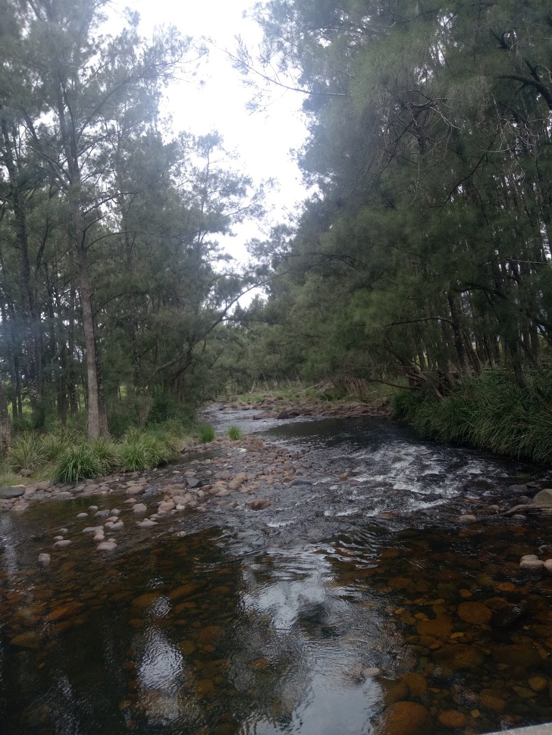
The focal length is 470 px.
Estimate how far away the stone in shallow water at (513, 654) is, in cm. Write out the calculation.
Opposite edges: (492, 656), (539, 656)
True size ≈ 32.6 cm
Size in pixels = 539 - 492 = 47 px
Distance from the camera = focal length * true size / size in pixels = 470 * 32.6 / 47 = 326.0 cm
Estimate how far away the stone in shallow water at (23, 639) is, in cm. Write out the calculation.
Opposite edges: (11, 639), (39, 644)
True size ≈ 23.6 cm
Size in pixels = sqrt((39 - 11)^2 + (644 - 639)^2) = 28 px
Distance from the camera = focal length * true size / size in pixels = 470 * 23.6 / 28 = 396.1 cm
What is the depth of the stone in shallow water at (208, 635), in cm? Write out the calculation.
Opposite edges: (197, 640), (221, 628)
True size ≈ 21.9 cm
Size in pixels = sqrt((221 - 197)^2 + (640 - 628)^2) = 27 px
Distance from the camera = focal length * true size / size in pixels = 470 * 21.9 / 27 = 381.2 cm
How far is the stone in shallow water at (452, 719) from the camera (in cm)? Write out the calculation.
Opposite edges: (438, 719), (466, 719)
True size ≈ 16.3 cm
Size in pixels = 466 - 438 = 28 px
Distance from the camera = focal length * true size / size in pixels = 470 * 16.3 / 28 = 273.6 cm
